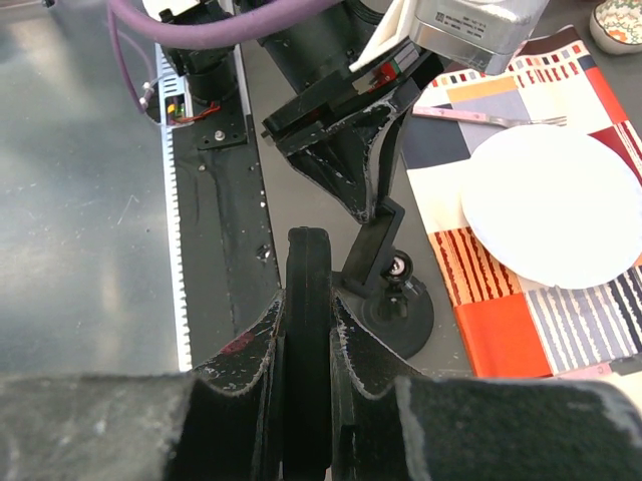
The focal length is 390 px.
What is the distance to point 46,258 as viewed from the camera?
19.50 inches

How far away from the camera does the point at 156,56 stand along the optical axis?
60.2cm

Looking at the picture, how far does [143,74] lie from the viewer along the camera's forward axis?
0.592 metres

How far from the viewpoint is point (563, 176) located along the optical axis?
48.1cm

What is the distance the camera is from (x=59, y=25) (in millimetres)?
630

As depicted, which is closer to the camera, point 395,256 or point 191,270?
point 395,256

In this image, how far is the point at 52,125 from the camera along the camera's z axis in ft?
1.853

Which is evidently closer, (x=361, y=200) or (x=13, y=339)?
(x=361, y=200)

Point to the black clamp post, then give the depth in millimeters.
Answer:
(386, 261), 285 millimeters

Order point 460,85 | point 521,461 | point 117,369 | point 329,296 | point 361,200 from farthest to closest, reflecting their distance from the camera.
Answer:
point 460,85
point 117,369
point 361,200
point 329,296
point 521,461

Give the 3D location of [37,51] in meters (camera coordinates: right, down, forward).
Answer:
(-0.447, -0.303, 0.613)

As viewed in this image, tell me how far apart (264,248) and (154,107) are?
27.8 centimetres

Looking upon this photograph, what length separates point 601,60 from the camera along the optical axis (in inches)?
21.98

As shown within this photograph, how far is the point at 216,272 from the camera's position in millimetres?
480

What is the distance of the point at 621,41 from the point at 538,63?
4.00 inches

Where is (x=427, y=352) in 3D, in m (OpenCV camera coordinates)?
(0.120, 0.122, 0.441)

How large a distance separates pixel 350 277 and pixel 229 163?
31.3 centimetres

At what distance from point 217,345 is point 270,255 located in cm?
12.3
